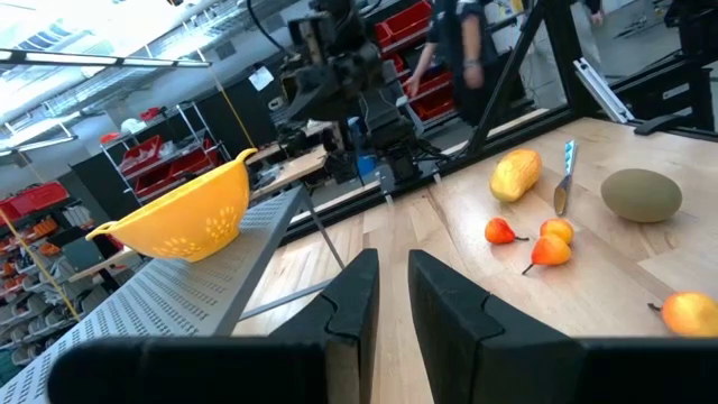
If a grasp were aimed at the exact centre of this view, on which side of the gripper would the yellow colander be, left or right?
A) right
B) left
B) left

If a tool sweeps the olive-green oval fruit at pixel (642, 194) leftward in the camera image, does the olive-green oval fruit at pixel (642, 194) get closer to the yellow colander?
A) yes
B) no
A) yes

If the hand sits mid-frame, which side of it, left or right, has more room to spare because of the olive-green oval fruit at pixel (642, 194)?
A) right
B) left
B) left

